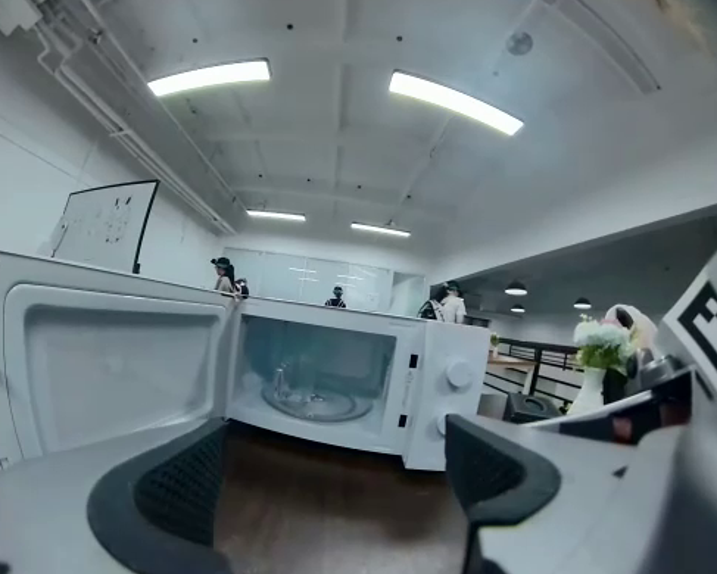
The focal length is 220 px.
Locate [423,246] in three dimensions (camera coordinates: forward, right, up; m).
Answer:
(5.669, 1.670, 1.058)

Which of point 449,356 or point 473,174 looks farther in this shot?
point 473,174

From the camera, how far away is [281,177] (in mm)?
4566

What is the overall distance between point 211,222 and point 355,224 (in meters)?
3.39

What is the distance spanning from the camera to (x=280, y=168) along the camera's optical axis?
13.947ft

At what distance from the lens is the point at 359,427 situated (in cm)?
35.8

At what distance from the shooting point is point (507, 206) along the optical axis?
338.1 centimetres

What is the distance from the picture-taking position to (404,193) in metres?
4.52

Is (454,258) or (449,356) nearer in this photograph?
(449,356)

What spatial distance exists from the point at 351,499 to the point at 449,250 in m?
5.47

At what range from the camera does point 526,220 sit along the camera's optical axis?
298.0 centimetres

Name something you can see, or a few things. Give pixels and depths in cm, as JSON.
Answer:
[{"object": "cup", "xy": [280, 377], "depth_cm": 40.6}]

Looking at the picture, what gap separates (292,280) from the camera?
527.4cm

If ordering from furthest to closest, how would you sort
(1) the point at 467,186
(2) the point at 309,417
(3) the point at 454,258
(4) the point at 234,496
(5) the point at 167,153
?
1. (3) the point at 454,258
2. (1) the point at 467,186
3. (5) the point at 167,153
4. (2) the point at 309,417
5. (4) the point at 234,496

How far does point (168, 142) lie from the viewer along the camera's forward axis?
248.8 centimetres

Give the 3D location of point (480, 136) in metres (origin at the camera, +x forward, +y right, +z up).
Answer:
(2.816, 1.816, 2.261)

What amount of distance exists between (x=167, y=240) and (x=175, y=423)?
4553mm

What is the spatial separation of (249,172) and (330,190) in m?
1.85
